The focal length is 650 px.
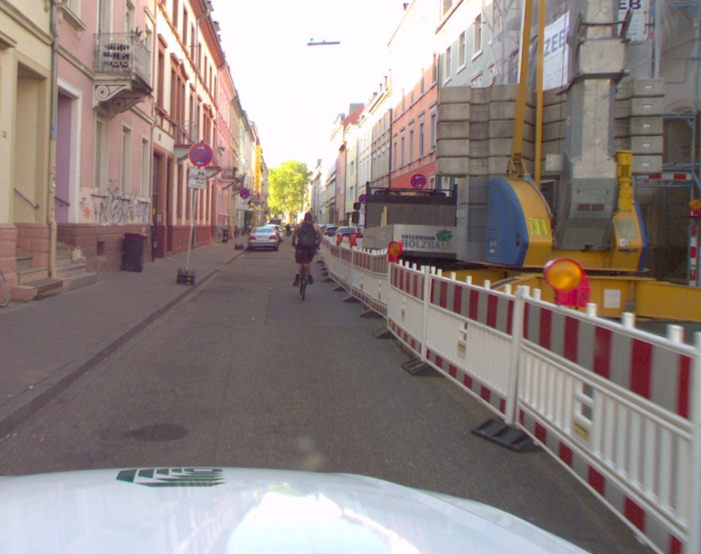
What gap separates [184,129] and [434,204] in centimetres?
1207

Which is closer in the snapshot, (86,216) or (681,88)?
(86,216)

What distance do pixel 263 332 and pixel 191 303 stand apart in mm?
3404

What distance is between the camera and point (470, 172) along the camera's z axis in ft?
38.0

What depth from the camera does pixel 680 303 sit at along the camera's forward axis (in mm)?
9784

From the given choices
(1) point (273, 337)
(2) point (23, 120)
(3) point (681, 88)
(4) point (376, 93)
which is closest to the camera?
(1) point (273, 337)

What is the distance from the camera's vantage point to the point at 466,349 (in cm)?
617

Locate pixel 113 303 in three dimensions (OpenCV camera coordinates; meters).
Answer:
(-3.89, 0.47, 10.14)

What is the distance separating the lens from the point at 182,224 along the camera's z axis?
2732 centimetres

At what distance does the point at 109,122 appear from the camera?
1502cm

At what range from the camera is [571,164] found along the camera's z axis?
946 cm

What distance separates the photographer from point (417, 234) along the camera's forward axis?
553 inches

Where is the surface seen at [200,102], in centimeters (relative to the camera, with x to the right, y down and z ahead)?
(-787, -900, 3272)

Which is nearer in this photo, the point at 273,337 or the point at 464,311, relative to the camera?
the point at 464,311

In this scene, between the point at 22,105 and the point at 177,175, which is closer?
the point at 22,105

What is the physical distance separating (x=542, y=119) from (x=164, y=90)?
1460 centimetres

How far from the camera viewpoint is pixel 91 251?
45.6 ft

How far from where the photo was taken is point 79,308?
904 centimetres

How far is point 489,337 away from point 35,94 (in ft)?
29.9

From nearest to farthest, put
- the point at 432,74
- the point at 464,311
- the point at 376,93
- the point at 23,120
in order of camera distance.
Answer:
the point at 464,311 < the point at 23,120 < the point at 432,74 < the point at 376,93

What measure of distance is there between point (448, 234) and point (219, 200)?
32001 mm

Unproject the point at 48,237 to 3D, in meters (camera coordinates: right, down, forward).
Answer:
(-5.57, -0.67, 11.02)

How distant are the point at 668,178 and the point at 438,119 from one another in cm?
630
